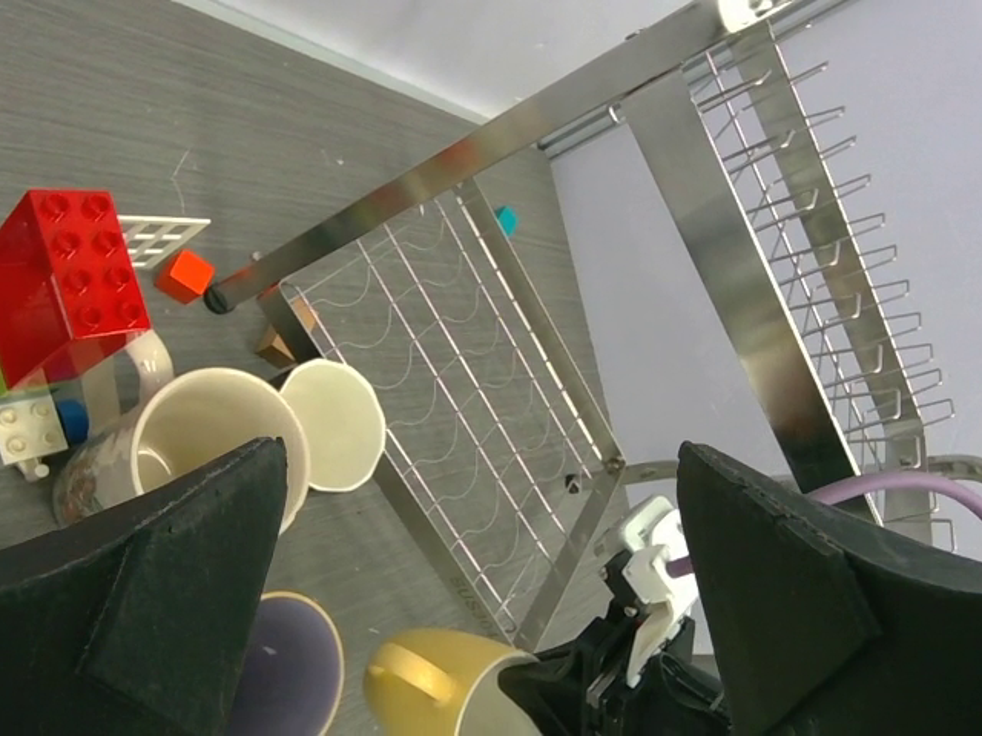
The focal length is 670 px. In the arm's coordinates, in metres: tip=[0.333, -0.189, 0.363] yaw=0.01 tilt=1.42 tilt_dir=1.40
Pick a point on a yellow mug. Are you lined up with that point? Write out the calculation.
Yellow mug: at (434, 696)
Where the gripper would land if it went straight down: (3, 594)
Gap right in the picture ≈ 0.177 m
Gap up in the picture ≈ -0.049 m
Picture right, in the arm's axes = (cos(yaw), sin(yaw)) = (cos(0.01), sin(0.01)) = (1.000, 0.010)
Picture up, in the arm's axes = (-sin(yaw), cos(yaw)) = (-0.010, 1.000)
Move = gap right × picture right + gap up × picture up = 0.177 × (1.000, 0.010) + (-0.049) × (-0.010, 1.000) = (0.177, -0.047) m
Goal = tip + move = (0.333, -0.189) + (0.177, -0.047) = (0.510, -0.236) m
Distance to move = √(0.177² + (-0.047)²) = 0.183 m
Lined up (within 0.02 m)? 0.183 ≥ 0.02, so no
